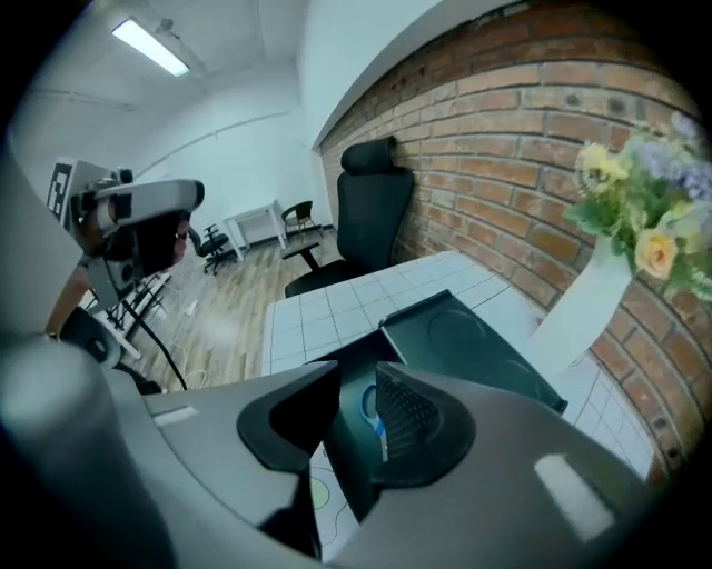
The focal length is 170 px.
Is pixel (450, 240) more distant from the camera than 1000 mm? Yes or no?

no

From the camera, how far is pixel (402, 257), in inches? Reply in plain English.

The camera sees pixel (402, 257) at a depth of 35.2 in.

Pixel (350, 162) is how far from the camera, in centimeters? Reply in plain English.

Looking through the camera, pixel (350, 162) is about 75.6 cm away.

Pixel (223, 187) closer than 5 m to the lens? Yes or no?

yes

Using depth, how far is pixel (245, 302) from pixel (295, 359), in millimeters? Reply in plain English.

Pixel (245, 302) and pixel (295, 359) sit about 1748 mm from each other.

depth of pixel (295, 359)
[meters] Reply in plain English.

The depth of pixel (295, 359) is 0.280 m.

